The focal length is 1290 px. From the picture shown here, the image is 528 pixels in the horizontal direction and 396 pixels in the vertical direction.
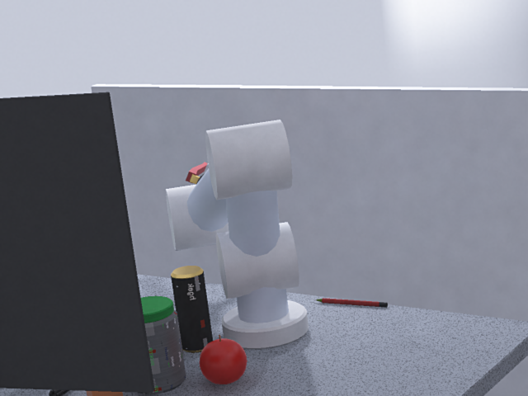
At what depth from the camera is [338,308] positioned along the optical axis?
86.65 inches

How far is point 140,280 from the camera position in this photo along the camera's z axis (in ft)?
8.123

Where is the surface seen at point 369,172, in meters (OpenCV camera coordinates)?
(0.210, -0.050, 2.567)

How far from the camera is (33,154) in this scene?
156.1 cm

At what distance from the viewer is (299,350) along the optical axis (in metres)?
2.039

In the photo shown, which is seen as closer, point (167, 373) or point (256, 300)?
point (167, 373)

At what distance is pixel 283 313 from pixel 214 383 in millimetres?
209

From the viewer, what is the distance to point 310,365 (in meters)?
1.976

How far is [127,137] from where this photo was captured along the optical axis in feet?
9.565

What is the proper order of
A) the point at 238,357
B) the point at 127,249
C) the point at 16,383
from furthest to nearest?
the point at 238,357 → the point at 16,383 → the point at 127,249

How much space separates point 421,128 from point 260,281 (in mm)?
585

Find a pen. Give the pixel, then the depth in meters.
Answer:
(353, 303), 2.201 meters

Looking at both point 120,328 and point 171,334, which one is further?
point 171,334

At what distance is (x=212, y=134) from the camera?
1.962m

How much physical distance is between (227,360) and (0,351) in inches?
15.00

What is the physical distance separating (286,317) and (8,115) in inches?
27.57

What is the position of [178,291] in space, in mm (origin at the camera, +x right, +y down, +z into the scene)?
(-136, 150, 2053)

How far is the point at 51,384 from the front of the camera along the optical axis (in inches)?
64.96
